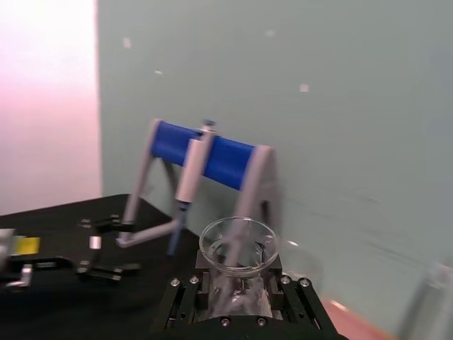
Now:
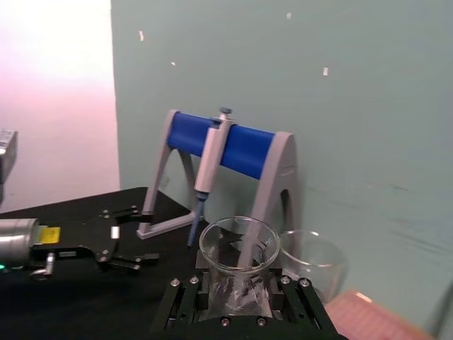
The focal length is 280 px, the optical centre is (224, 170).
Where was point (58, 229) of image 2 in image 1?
[37, 239]
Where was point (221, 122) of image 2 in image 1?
[203, 133]
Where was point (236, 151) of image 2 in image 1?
[219, 163]
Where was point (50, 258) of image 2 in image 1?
[27, 270]
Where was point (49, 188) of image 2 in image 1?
[25, 194]
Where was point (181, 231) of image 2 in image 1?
[162, 240]
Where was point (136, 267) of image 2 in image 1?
[117, 278]
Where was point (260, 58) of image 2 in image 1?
[243, 72]
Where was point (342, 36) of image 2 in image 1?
[320, 56]
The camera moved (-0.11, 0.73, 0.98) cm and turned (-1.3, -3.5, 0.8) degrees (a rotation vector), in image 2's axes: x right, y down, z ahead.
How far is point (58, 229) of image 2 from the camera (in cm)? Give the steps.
In image 1: (37, 239)
Lens distortion: small
Corrected for the turn = (37, 239) rotated by (1.3, 3.5, -0.8) degrees = (63, 232)
Parallax in x = 63 - 58 = 5 px, too small to triangulate
Depth ≈ 35.2 cm
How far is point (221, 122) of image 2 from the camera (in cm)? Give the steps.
In image 1: (203, 133)
Lens distortion: small
Corrected for the turn = (203, 133) rotated by (1.3, 3.5, -0.8) degrees = (220, 127)
Parallax in y = 127 - 122 = 5 px, too small to triangulate
Depth ≈ 42.7 cm
